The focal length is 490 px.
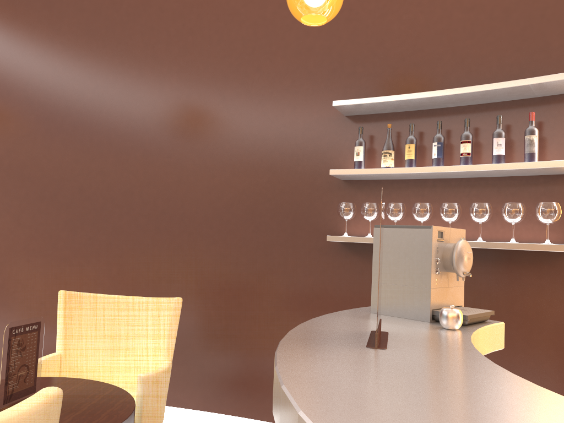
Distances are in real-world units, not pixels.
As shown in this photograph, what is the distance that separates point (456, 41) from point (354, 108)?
743mm

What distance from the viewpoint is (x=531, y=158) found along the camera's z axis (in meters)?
2.61

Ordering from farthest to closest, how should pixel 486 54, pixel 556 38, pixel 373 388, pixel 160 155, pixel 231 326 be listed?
pixel 160 155 > pixel 231 326 > pixel 486 54 > pixel 556 38 > pixel 373 388

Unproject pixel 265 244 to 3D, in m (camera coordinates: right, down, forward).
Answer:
(-0.12, 0.24, 3.51)

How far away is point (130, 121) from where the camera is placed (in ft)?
12.6

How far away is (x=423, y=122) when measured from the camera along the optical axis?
3114 mm

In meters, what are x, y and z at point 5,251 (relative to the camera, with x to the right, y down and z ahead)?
(-2.20, 0.32, 3.89)

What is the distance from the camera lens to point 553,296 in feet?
8.65

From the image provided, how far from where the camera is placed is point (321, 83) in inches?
136

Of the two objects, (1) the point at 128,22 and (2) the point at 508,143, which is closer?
(2) the point at 508,143

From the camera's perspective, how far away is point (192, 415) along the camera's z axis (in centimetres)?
368

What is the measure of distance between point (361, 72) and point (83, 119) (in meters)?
2.21

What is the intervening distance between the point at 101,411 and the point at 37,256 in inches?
94.1

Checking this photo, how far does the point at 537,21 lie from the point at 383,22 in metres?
0.94

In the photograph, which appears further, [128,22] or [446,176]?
[128,22]

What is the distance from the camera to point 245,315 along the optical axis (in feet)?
11.5

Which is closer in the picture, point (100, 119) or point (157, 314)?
point (157, 314)

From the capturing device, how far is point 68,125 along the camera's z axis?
3.91 meters

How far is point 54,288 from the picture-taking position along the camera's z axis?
3833 millimetres

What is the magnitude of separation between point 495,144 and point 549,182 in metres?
0.36

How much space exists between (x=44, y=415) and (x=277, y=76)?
2.96 metres

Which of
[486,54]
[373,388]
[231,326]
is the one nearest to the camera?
[373,388]

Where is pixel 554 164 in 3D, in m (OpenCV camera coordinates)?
(1.37, -0.24, 2.46)
